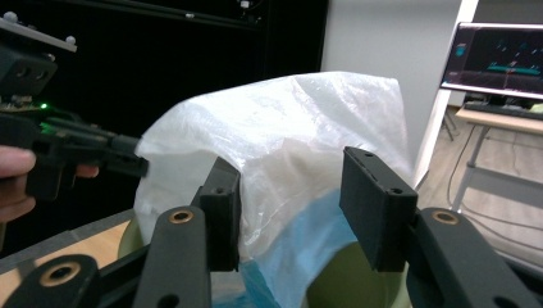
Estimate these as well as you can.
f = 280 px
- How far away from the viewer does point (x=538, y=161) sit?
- roughly 3.06 metres
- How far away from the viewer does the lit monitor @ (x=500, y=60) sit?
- roughly 1.46 metres
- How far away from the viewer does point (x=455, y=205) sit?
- roughly 1.74 metres
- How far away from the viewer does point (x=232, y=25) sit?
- roughly 1.34 metres
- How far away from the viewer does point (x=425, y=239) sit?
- roughly 0.07 metres
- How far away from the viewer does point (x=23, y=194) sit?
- roughly 0.19 metres
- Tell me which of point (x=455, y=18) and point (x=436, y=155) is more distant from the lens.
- point (x=436, y=155)
